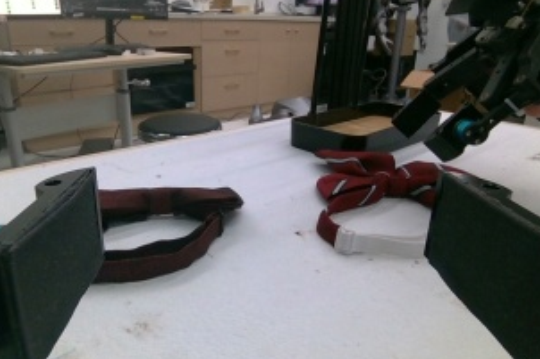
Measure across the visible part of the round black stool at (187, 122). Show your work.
Real size: about 30.8 cm
Edge pixels: (138, 131), (216, 118)
Size in the image = sqrt((216 - 138)^2 + (131 - 118)^2) = 79 px
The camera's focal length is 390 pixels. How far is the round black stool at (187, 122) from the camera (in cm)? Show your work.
Depth = focal length * real size / size in the image = 390 * 30.8 / 79 = 152.1 cm
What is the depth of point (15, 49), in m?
2.18
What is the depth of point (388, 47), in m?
3.43
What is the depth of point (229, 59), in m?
3.04
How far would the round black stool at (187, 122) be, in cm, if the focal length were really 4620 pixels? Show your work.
Depth = focal length * real size / size in the image = 4620 * 30.8 / 79 = 1801.2 cm
